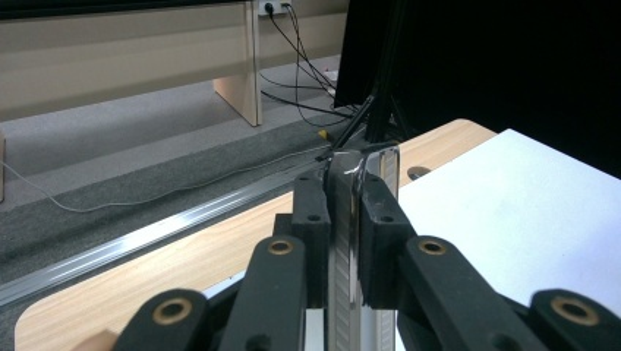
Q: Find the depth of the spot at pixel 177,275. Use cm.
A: 36.5 cm.
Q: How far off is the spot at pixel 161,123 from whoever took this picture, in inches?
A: It's about 72.2 in away.
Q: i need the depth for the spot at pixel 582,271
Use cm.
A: The depth is 37.6 cm.
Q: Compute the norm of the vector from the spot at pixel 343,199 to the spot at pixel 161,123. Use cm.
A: My estimate is 196.9 cm.
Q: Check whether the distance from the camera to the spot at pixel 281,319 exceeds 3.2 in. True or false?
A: false
